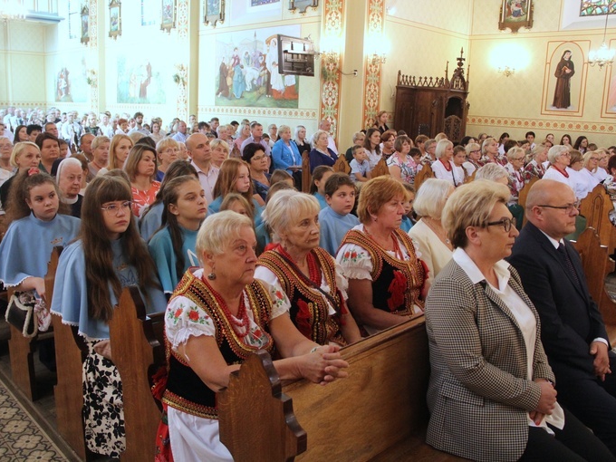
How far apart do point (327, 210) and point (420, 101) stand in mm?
9924

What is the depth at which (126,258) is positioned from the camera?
3000 millimetres

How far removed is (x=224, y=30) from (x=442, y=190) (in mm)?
12834

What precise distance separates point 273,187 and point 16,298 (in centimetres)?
183

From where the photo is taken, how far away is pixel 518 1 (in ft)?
46.6

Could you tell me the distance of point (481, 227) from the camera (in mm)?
2319

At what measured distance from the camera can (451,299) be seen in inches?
86.0

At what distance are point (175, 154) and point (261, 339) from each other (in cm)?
392

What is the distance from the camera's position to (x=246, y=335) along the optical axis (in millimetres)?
2155

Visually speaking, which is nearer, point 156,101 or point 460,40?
point 460,40

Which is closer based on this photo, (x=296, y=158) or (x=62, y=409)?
(x=62, y=409)

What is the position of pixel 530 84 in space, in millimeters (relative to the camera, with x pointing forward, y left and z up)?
(14339, -5453, 3587)

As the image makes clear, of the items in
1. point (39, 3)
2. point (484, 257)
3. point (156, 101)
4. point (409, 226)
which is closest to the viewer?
point (484, 257)

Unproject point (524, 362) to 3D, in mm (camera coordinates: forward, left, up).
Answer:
(2270, -838, -512)

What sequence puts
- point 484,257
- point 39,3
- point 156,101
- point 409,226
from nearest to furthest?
point 484,257, point 409,226, point 156,101, point 39,3

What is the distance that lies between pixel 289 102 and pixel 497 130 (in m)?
5.44

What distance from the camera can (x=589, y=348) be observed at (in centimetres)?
282

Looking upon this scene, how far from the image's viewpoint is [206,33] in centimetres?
1563

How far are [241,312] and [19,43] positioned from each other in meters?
26.6

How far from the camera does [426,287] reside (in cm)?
324

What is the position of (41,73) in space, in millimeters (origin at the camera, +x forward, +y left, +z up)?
(25214, 11481, 6763)

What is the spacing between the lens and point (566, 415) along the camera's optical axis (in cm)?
242

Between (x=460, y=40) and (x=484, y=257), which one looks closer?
(x=484, y=257)
